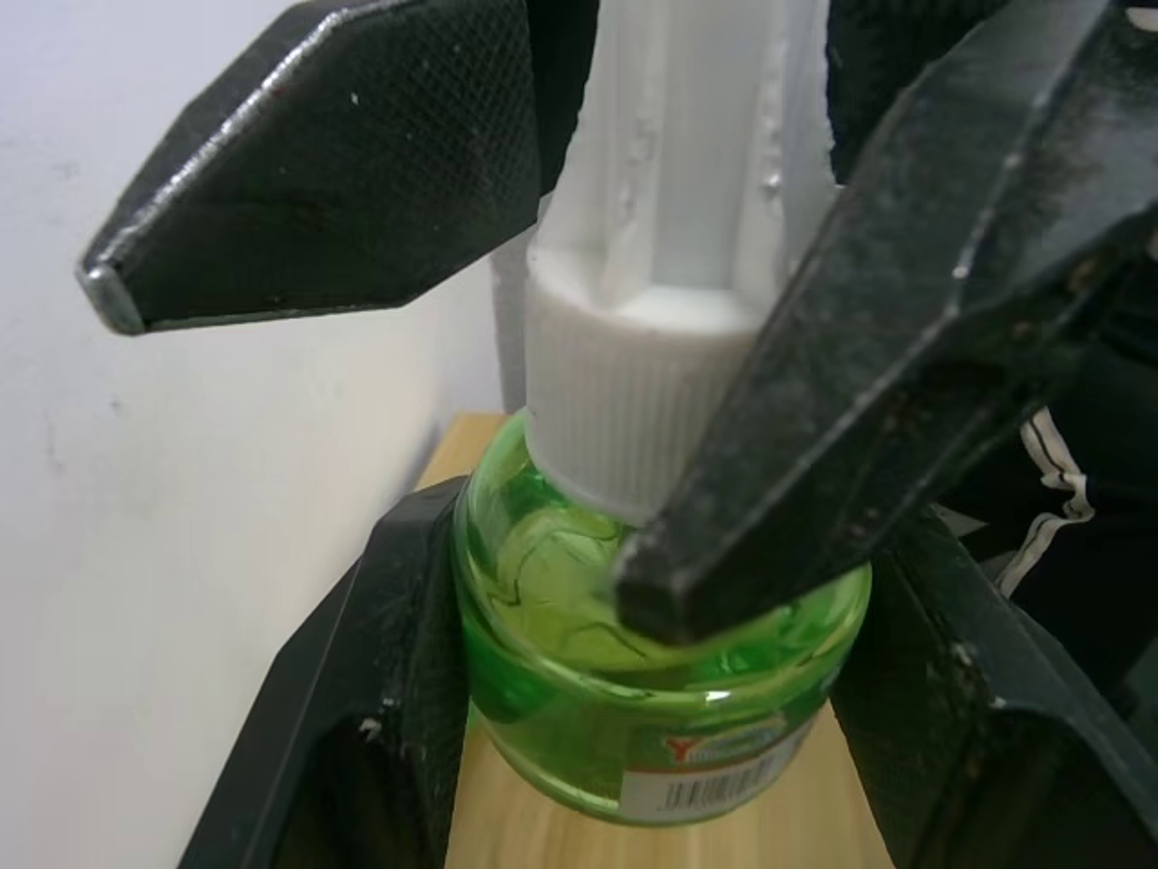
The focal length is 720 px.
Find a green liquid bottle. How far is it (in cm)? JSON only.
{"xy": [661, 679], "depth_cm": 6.1}
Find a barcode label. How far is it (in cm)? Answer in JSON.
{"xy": [713, 777], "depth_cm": 6.8}
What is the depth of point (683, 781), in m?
0.068
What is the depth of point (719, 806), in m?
0.073
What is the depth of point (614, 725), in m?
0.063
